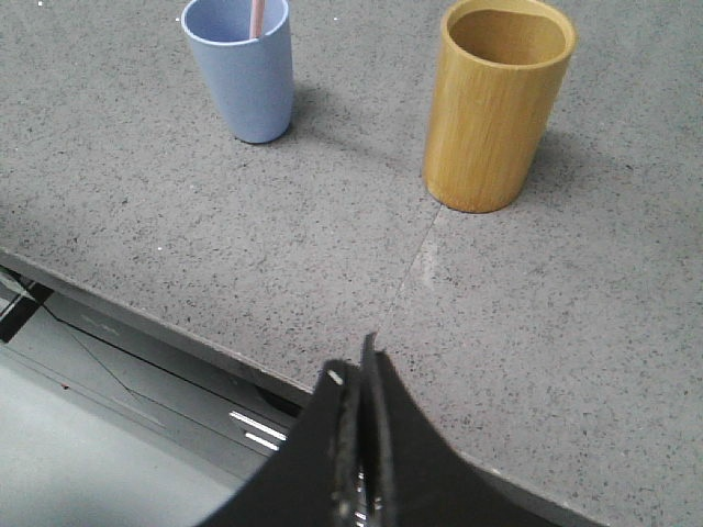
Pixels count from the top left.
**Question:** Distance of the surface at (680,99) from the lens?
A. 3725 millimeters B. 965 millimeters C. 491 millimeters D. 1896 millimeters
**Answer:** C. 491 millimeters

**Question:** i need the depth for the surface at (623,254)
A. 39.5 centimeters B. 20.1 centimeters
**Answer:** A. 39.5 centimeters

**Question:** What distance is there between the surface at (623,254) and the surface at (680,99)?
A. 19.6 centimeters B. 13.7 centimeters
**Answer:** A. 19.6 centimeters

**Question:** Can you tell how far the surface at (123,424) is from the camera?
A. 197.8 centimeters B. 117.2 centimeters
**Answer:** B. 117.2 centimeters

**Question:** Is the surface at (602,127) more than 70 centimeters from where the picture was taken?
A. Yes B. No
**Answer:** B. No

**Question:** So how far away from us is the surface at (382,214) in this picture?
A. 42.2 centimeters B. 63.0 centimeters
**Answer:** A. 42.2 centimeters

